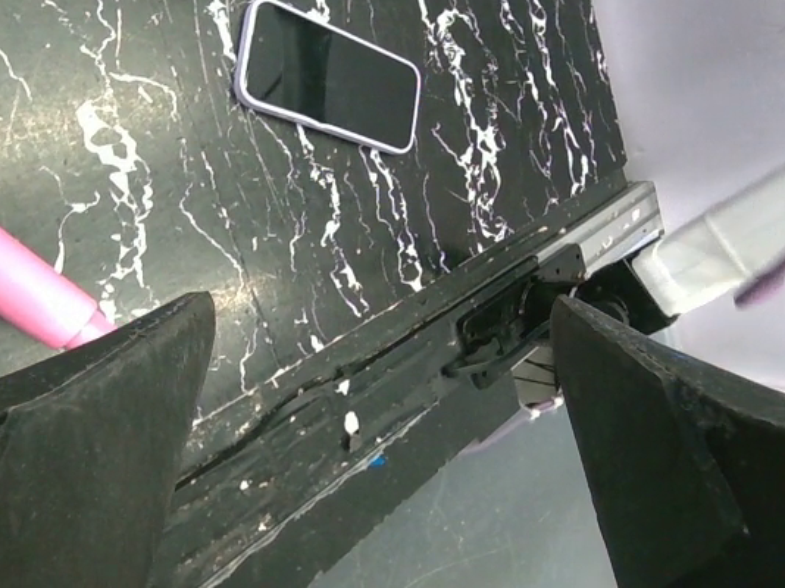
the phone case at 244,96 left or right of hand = left
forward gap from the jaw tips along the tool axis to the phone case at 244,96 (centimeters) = 23.2
